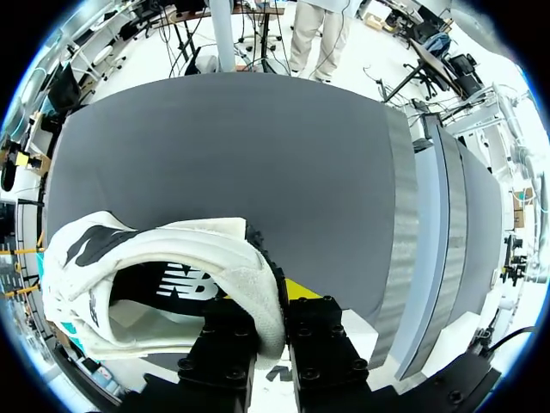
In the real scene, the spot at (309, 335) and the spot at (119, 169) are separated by 60.3 cm, point to point.
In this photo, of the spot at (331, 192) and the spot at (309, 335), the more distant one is the spot at (331, 192).
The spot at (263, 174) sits 42.4 cm from the camera.
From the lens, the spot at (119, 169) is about 38.9 cm away.
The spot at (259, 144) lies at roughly 42.8 cm from the camera.
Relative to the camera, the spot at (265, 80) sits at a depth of 44.2 cm.
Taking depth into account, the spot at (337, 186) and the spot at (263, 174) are 18.7 cm apart.
